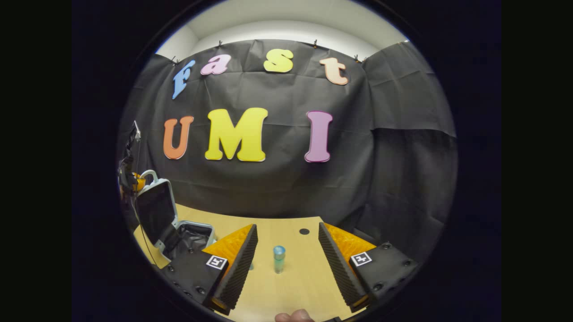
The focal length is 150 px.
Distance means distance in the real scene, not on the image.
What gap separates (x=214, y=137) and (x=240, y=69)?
0.507 meters

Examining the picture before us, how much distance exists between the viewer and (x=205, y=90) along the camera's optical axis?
2.113 feet

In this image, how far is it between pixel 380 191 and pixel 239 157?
0.939 m

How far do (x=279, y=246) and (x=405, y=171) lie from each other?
2.784ft

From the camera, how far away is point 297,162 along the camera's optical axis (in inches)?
29.06

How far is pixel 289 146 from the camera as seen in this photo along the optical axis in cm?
71.4

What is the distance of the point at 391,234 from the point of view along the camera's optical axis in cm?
65.4

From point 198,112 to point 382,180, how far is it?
1281mm

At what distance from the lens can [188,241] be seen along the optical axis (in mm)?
390

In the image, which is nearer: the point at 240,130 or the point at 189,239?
the point at 189,239

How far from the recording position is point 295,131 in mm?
712

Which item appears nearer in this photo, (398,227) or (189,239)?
(189,239)

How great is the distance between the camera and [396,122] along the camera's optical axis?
2.269ft

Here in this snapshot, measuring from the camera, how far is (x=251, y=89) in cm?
67.9

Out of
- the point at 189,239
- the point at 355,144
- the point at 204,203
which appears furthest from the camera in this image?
the point at 355,144

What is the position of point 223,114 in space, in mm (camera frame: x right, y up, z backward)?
(-351, 302, -664)

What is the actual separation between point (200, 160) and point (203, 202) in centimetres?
29.2

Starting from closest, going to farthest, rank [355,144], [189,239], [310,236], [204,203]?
1. [189,239]
2. [310,236]
3. [204,203]
4. [355,144]

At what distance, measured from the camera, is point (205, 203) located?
0.713m

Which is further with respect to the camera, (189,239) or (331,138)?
(331,138)

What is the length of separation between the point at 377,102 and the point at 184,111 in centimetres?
133.0

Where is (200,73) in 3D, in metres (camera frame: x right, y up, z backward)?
(-0.594, 0.691, -0.611)

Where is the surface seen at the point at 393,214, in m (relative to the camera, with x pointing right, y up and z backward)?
(0.703, -0.389, -0.693)
